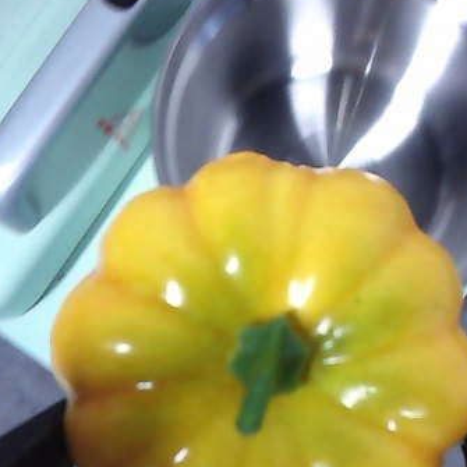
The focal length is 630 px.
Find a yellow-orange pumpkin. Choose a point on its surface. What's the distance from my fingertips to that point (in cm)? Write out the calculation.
Where the fingertips would meet: at (272, 417), depth: about 12.3 cm
Yellow-orange pumpkin: at (271, 365), depth: about 9.5 cm
Forward = object depth - fingertip depth = 9.5 - 12.3 = -2.8 cm
Right of the fingertips: about 0.0 cm
Down from the fingertips: about -1.5 cm
Total distance = sqrt(forward^2 + right^2 + down^2) = sqrt((-2.8)^2 + 0.0^2 + (-1.5)^2) = 3.2 cm
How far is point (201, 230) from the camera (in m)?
0.11
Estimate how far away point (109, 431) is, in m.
0.10
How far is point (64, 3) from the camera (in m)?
0.32
